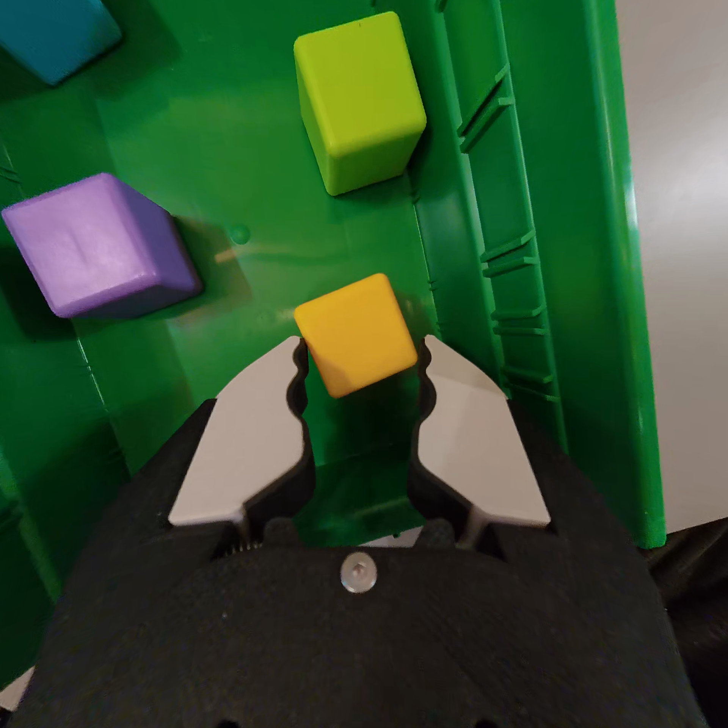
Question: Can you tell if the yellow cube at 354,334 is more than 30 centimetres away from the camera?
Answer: No

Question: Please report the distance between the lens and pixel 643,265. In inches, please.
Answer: Around 7.2 inches

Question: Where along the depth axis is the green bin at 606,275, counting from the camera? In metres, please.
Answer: Around 0.076 metres

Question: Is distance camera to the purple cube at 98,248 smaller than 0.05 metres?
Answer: No

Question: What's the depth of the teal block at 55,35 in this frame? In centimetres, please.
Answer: Around 12.3 centimetres

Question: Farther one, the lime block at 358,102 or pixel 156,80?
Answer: Pixel 156,80

